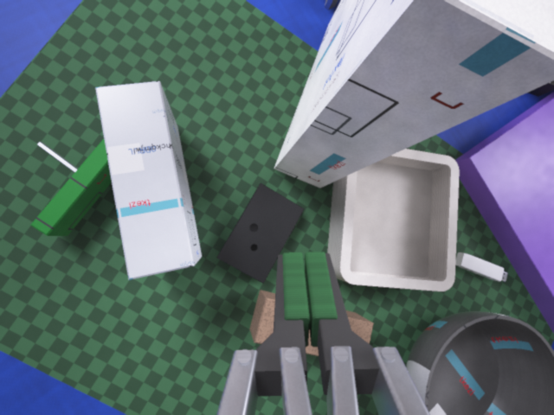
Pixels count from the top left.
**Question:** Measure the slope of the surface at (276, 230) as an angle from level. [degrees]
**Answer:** 0 deg.

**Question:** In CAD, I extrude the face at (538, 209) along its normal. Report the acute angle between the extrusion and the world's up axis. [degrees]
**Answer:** 0 deg.

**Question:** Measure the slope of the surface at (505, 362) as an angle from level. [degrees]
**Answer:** 56 deg.

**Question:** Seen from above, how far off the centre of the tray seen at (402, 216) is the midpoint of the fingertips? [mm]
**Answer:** 94 mm.

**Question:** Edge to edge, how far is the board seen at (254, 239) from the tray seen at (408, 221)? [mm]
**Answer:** 24 mm.

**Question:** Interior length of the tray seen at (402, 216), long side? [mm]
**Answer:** 86 mm.

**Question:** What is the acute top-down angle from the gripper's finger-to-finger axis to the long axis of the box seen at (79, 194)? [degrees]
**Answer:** 54 deg.

